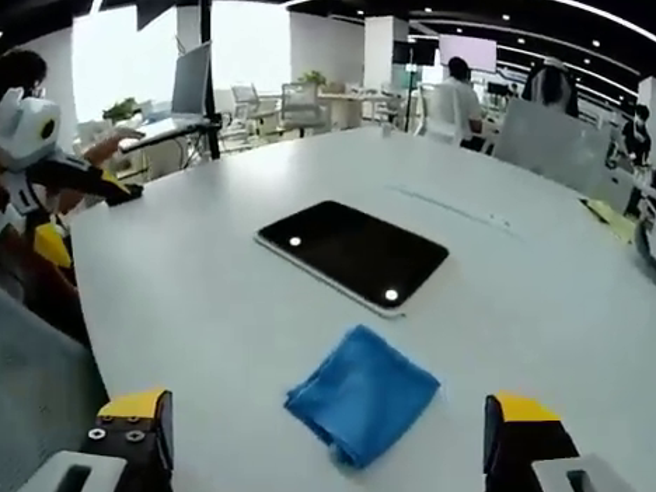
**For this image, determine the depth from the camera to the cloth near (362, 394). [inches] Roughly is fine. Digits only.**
8

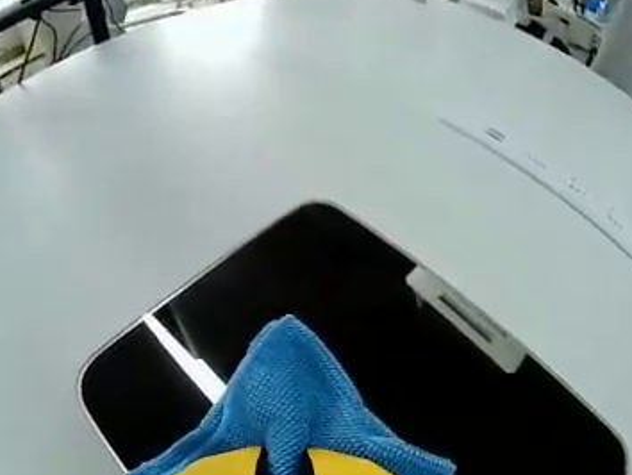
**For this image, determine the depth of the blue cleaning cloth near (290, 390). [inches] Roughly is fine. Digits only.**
5

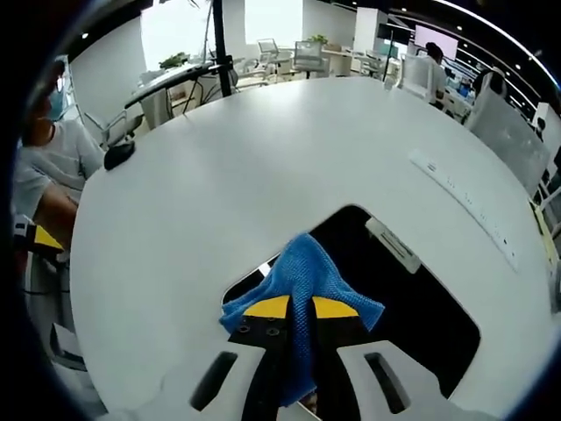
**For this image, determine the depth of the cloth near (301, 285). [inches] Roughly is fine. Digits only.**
4

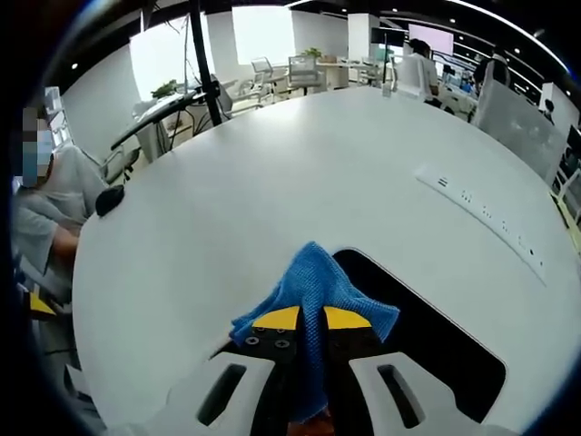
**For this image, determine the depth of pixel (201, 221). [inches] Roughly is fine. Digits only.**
8

